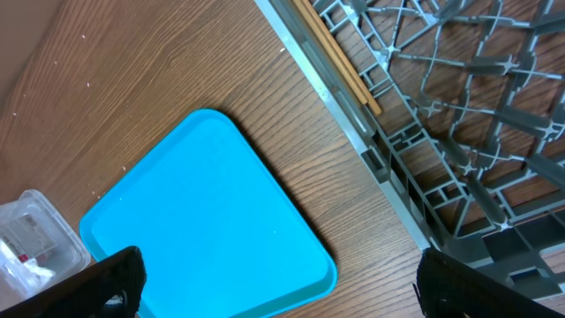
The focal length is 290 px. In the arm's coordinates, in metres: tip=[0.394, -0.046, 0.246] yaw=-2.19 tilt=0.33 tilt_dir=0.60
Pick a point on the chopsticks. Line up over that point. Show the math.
Chopsticks: pixel (340, 61)
Going straight down, the gripper lands at: (350, 123)
Gap right in the picture ~ -0.014 m
Gap up in the picture ~ 0.066 m
Picture right, in the arm's axes = (cos(yaw), sin(yaw)) = (cos(-2.19), sin(-2.19)) = (-0.580, -0.814)
Picture up, in the arm's axes = (-sin(yaw), cos(yaw)) = (0.814, -0.580)
Move = gap right * picture right + gap up * picture up = -0.014 * (-0.580, -0.814) + 0.066 * (0.814, -0.580) = (0.062, -0.027) m
New position = tip + move = (0.394, -0.046) + (0.062, -0.027) = (0.456, -0.073) m
Distance to move = sqrt(0.062**2 + (-0.027)**2) = 0.068 m
Lined up already (within 0.02 m)? 0.068 >= 0.02, so no
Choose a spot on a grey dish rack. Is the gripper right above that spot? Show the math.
Grey dish rack: pixel (459, 124)
Going straight down, the gripper lands at: (350, 123)
Gap right in the picture ~ 0.107 m
Gap up in the picture ~ 0.008 m
Picture right, in the arm's axes = (cos(yaw), sin(yaw)) = (cos(-2.19), sin(-2.19)) = (-0.580, -0.814)
Picture up, in the arm's axes = (-sin(yaw), cos(yaw)) = (0.814, -0.580)
Move = gap right * picture right + gap up * picture up = 0.107 * (-0.580, -0.814) + 0.008 * (0.814, -0.580) = (-0.056, -0.092) m
New position = tip + move = (0.394, -0.046) + (-0.056, -0.092) = (0.338, -0.138) m
Distance to move = sqrt((-0.056)**2 + (-0.092)**2) = 0.108 m
Lined up (within 0.02 m)? 0.108 >= 0.02, so no
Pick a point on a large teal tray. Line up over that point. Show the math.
Large teal tray: pixel (203, 212)
Going straight down, the gripper lands at: (350, 123)
Gap right in the picture ~ -0.205 m
Gap up in the picture ~ -0.150 m
Picture right, in the arm's axes = (cos(yaw), sin(yaw)) = (cos(-2.19), sin(-2.19)) = (-0.580, -0.814)
Picture up, in the arm's axes = (-sin(yaw), cos(yaw)) = (0.814, -0.580)
Move = gap right * picture right + gap up * picture up = -0.205 * (-0.580, -0.814) + (-0.150) * (0.814, -0.580) = (-0.003, 0.254) m
New position = tip + move = (0.394, -0.046) + (-0.003, 0.254) = (0.391, 0.208) m
Distance to move = sqrt((-0.003)**2 + 0.254**2) = 0.254 m
Lined up already (within 0.02 m)? 0.254 >= 0.02, so no
